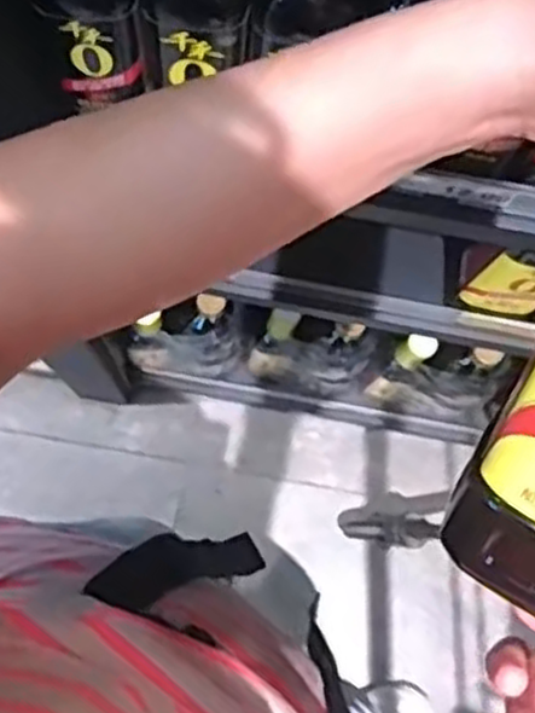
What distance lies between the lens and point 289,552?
136.9 centimetres

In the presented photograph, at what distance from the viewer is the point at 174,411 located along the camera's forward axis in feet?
4.62

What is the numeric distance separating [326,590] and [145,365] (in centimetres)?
44.7

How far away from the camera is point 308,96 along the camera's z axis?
9.87 inches

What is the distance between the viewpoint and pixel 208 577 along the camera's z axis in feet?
1.67

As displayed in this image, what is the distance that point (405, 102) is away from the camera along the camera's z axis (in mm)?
244

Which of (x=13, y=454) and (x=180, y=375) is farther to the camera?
(x=13, y=454)

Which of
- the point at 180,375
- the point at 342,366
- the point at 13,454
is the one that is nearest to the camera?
the point at 342,366

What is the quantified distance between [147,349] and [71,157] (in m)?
0.89

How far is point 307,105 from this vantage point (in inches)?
9.88

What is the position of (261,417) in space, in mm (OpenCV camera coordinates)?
(-11, 91, 1386)

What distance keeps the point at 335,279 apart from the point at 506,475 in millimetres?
602

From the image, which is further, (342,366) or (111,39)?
(342,366)

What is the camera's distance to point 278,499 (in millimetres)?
1371

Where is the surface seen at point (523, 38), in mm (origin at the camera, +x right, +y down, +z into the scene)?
(66, -83, 221)

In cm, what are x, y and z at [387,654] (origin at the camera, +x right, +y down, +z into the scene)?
(17.1, 42.5, 134.0)

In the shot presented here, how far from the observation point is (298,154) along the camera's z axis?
0.848 ft

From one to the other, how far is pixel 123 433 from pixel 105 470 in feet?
0.21

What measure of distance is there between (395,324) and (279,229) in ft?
2.10

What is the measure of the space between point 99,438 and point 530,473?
114.3cm

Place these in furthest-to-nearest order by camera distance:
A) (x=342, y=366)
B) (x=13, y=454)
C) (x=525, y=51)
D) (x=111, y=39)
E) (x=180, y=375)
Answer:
(x=13, y=454) → (x=180, y=375) → (x=342, y=366) → (x=111, y=39) → (x=525, y=51)

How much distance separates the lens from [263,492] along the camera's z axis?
53.93 inches
